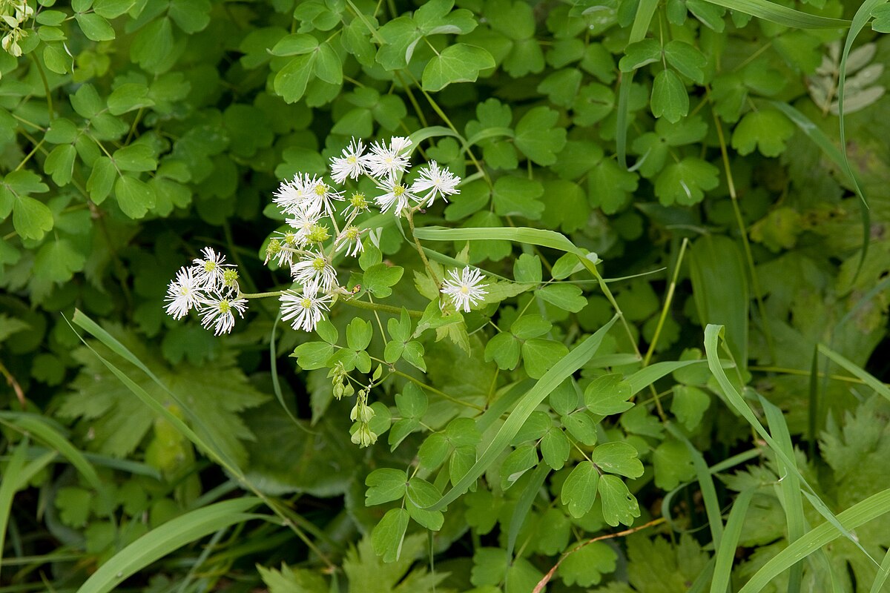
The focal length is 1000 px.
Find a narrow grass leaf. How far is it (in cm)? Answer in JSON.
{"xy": [761, 431], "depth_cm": 41.4}
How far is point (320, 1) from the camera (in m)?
0.501
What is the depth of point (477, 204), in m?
0.518
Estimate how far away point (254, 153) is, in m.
0.582
